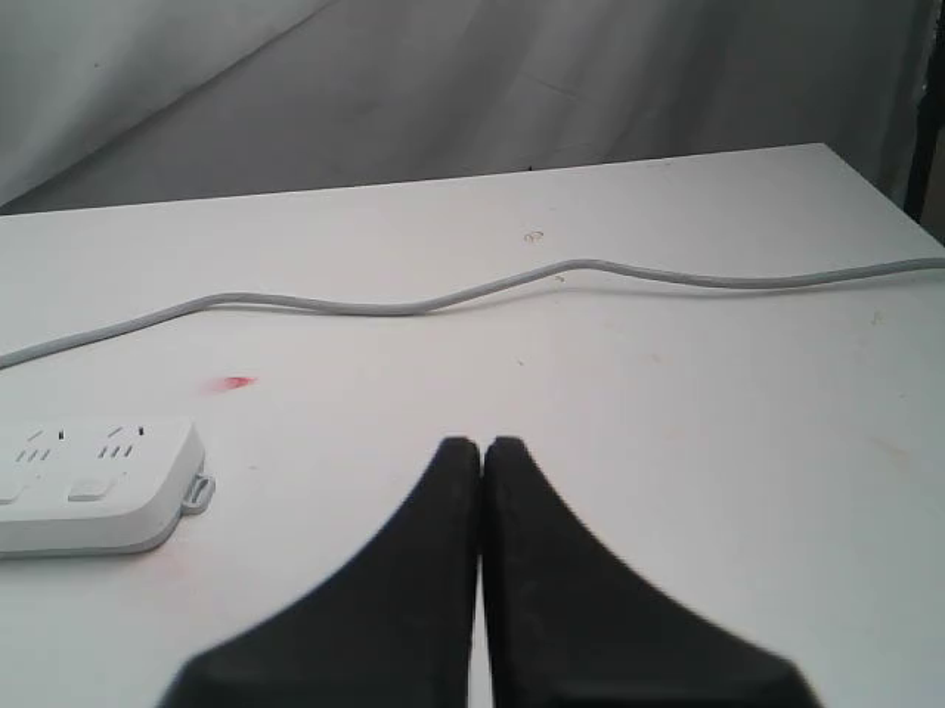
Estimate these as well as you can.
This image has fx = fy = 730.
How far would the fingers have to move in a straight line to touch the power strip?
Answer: The straight-line distance between the gripper tips and the power strip is 0.284m.
